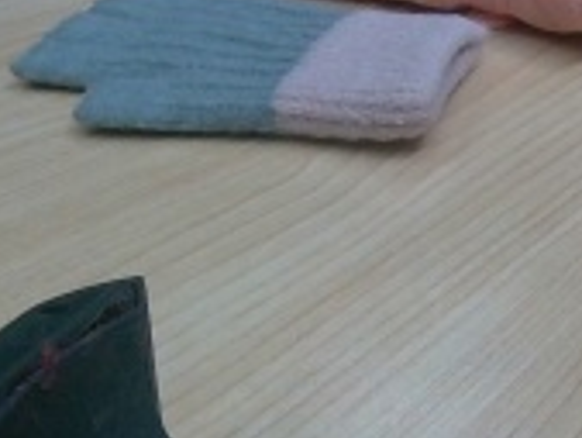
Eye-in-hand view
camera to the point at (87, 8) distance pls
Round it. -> 32cm.
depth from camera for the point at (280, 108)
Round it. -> 25cm.
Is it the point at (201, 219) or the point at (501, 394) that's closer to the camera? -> The point at (501, 394).
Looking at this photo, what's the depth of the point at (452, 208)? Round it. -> 21cm.
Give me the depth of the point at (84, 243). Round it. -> 21cm.
